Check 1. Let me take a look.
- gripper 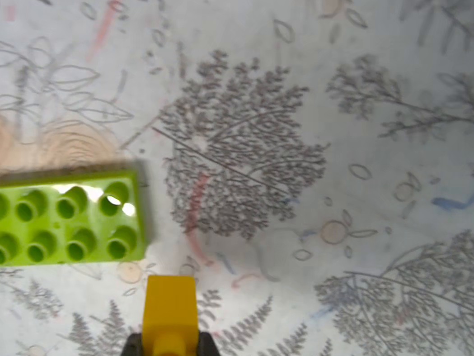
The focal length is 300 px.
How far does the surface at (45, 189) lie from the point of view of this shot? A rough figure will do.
The estimated depth of the surface at (45, 189) from the camera is 0.10 metres.
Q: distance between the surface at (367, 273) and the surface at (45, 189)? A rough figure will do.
The surface at (367, 273) and the surface at (45, 189) sit about 0.12 metres from each other.
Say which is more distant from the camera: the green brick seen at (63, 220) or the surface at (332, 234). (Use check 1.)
Between the green brick seen at (63, 220) and the surface at (332, 234), the greater distance from the camera belongs to the surface at (332, 234).
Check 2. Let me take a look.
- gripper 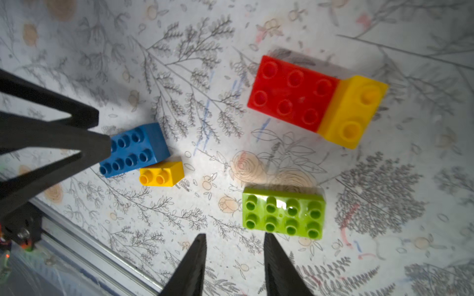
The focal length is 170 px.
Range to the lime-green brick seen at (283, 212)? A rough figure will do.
The photo places the lime-green brick seen at (283, 212) at a depth of 0.13 metres.
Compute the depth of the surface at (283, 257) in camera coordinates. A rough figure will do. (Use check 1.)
In camera coordinates, the surface at (283, 257) has a depth of 0.12 metres.
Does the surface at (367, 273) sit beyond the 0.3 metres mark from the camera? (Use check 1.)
no
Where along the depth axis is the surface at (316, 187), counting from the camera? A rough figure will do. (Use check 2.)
The camera sees the surface at (316, 187) at a depth of 0.13 metres.
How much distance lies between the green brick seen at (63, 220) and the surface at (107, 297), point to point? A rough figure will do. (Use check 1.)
A string stretched from the green brick seen at (63, 220) to the surface at (107, 297) would measure 0.04 metres.
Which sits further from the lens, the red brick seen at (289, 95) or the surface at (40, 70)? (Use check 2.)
Between the red brick seen at (289, 95) and the surface at (40, 70), the one that lies farther from the camera is the surface at (40, 70).
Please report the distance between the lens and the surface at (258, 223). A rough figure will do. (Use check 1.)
The distance from the camera to the surface at (258, 223) is 0.12 metres.
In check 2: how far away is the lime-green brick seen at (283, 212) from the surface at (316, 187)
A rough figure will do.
The distance of the surface at (316, 187) from the lime-green brick seen at (283, 212) is about 0.03 metres.
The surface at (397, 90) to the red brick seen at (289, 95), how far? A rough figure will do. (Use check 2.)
As the crow flies, the surface at (397, 90) to the red brick seen at (289, 95) is 0.07 metres.
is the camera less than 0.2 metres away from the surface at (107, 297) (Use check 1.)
yes
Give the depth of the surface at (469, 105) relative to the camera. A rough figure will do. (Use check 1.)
The surface at (469, 105) sits 0.11 metres from the camera.
